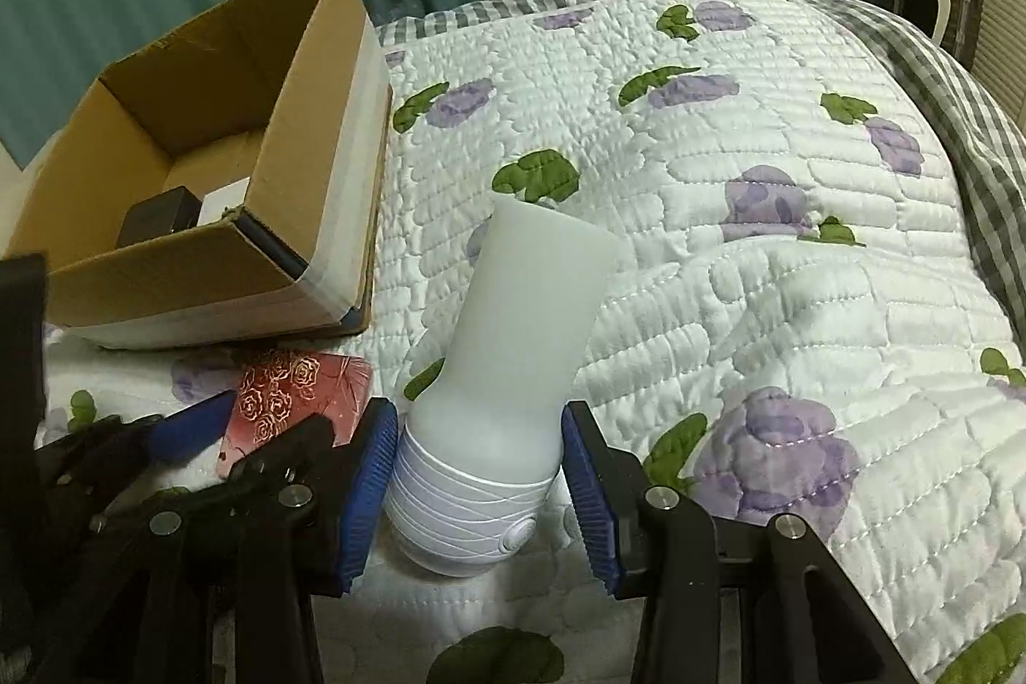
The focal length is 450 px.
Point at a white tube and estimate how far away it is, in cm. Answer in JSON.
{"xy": [480, 450], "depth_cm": 10.0}
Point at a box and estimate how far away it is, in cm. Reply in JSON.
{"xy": [269, 88], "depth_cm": 27.2}
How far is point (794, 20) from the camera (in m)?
0.22
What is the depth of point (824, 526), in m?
0.07
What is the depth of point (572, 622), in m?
0.10
